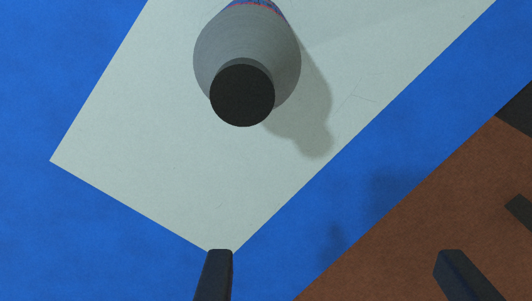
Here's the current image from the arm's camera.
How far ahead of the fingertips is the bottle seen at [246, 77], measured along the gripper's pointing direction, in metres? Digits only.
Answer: 0.066
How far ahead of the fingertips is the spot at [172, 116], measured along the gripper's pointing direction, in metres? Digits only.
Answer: 0.273
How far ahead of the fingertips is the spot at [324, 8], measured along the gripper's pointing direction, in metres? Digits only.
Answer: 0.266
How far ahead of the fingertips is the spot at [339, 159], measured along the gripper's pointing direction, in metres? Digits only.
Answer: 0.275
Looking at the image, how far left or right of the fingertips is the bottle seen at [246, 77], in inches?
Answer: left 1.2
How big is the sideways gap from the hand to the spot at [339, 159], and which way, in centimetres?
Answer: right 6.9
